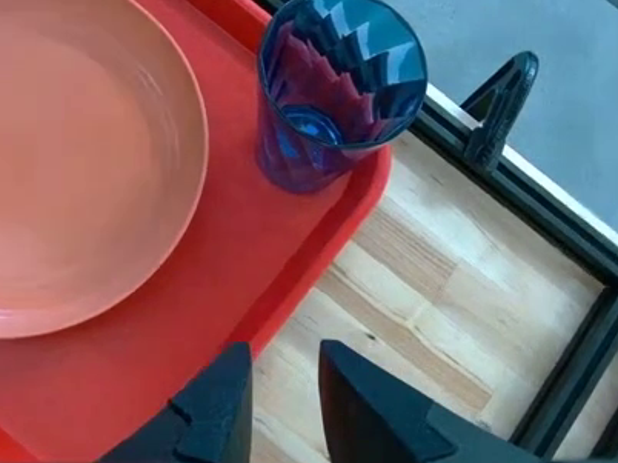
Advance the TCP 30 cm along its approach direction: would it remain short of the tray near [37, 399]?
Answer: No
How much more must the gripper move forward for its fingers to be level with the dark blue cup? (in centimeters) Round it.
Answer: About 22 cm.
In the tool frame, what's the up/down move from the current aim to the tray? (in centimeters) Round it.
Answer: Roughly 13 cm down.
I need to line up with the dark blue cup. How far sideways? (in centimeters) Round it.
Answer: 5 cm right, approximately.
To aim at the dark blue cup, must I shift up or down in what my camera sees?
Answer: The answer is up.
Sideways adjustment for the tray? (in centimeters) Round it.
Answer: 15 cm left to line up with the tray.
